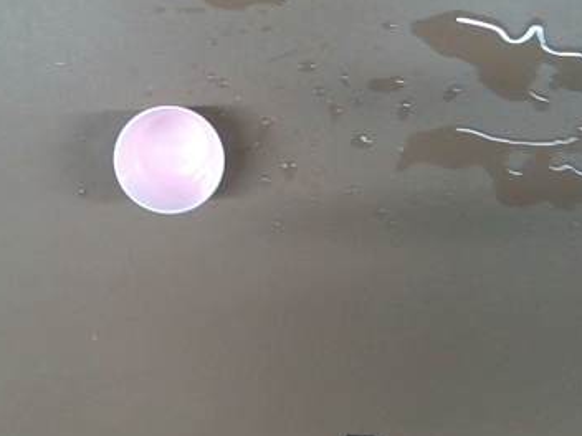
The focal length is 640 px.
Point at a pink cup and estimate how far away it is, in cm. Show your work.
Position in the image: (167, 147)
Opposite edges: (114, 160), (224, 160)
Apparent size = 224 − 114 = 110 px
Real size ≈ 7.7 cm
Distance = focal length × real size ÷ apparent size = 640 × 7.7 ÷ 110 = 44.8 cm
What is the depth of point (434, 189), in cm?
53.2
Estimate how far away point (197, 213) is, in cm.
54.5
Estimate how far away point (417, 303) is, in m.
0.560
